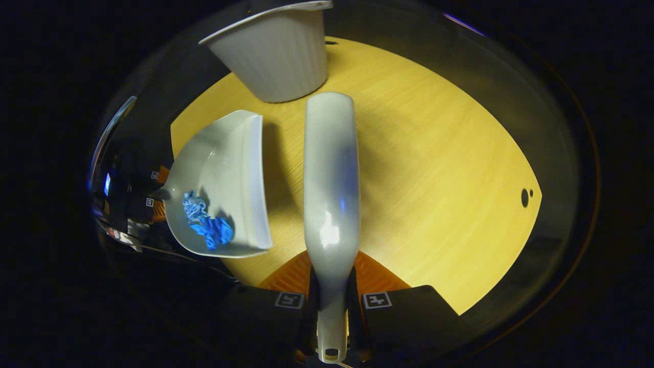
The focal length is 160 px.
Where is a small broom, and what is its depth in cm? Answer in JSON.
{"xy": [329, 173], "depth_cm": 9.4}
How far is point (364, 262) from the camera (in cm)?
11.2
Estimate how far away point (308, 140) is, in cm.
10.2
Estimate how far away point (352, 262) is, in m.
0.099
